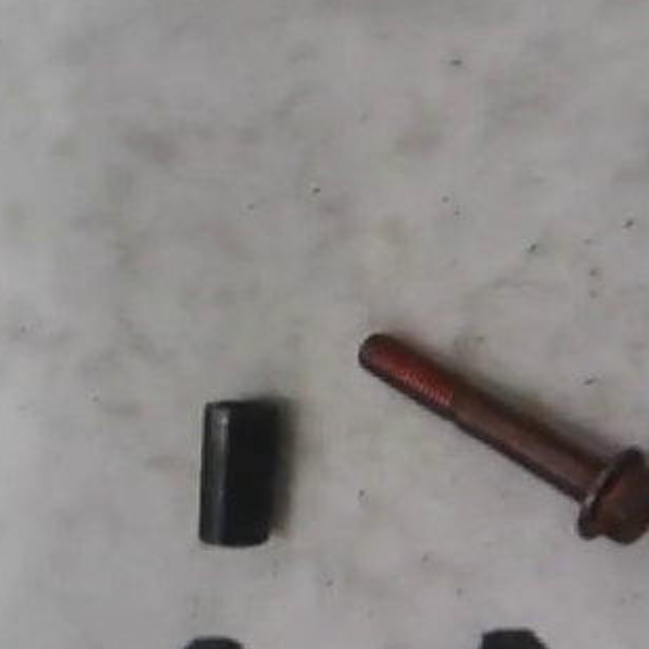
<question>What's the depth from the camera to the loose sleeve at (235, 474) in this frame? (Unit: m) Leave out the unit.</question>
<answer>0.249</answer>
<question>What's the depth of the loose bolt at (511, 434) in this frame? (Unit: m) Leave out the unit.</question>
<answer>0.214</answer>
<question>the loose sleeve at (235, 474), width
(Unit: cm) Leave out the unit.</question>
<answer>1.9</answer>
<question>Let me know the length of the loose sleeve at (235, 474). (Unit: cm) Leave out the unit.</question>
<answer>3.6</answer>
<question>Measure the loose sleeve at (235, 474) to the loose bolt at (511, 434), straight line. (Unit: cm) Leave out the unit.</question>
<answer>7.2</answer>
